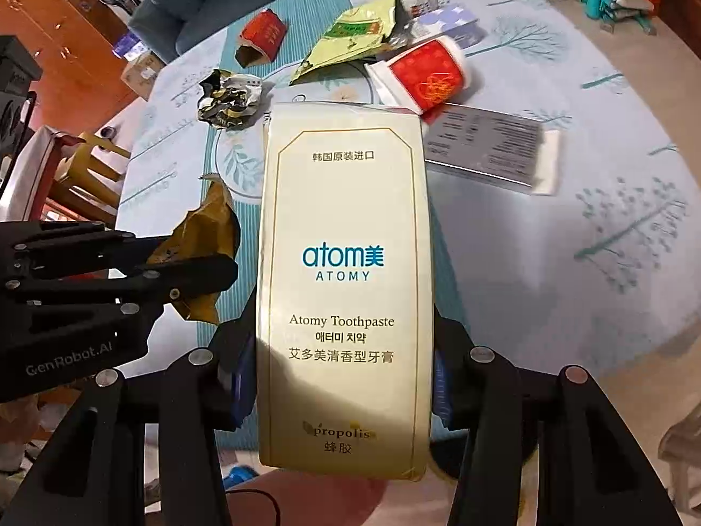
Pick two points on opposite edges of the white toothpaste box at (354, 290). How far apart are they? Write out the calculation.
Real size: about 5.0 cm
Endpoints: (258, 289), (433, 291)
Apparent size = sqrt((433 - 258)^2 + (291 - 289)^2) = 175 px
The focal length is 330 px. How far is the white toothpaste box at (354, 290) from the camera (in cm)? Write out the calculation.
Depth = focal length * real size / apparent size = 330 * 5.0 / 175 = 9.4 cm
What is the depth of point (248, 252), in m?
0.291
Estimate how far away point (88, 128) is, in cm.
228.4
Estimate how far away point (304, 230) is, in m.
0.095
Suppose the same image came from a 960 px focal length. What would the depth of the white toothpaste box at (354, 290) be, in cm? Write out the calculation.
Depth = focal length * real size / apparent size = 960 * 5.0 / 175 = 27.4 cm
